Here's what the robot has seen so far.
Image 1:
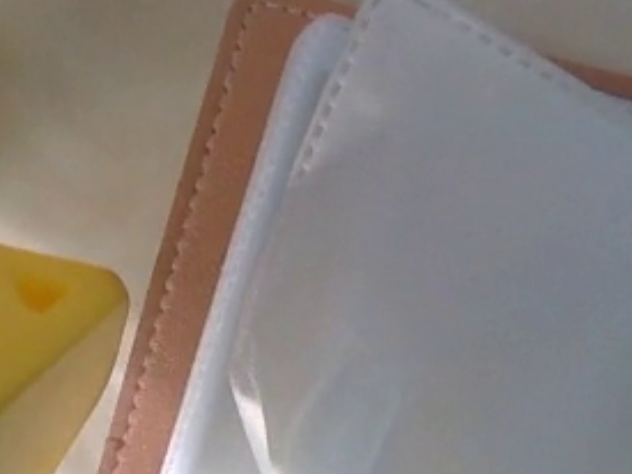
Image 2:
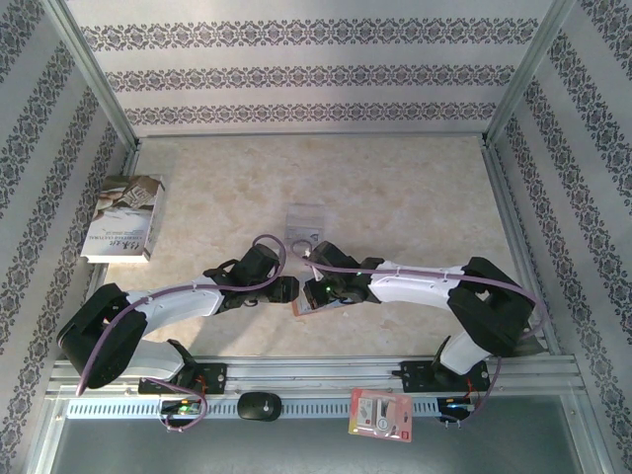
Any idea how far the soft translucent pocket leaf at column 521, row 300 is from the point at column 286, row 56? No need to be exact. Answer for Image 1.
Roughly 0.05 metres
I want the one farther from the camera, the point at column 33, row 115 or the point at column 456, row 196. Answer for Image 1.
The point at column 33, row 115
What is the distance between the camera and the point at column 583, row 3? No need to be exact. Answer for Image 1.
Roughly 0.11 metres
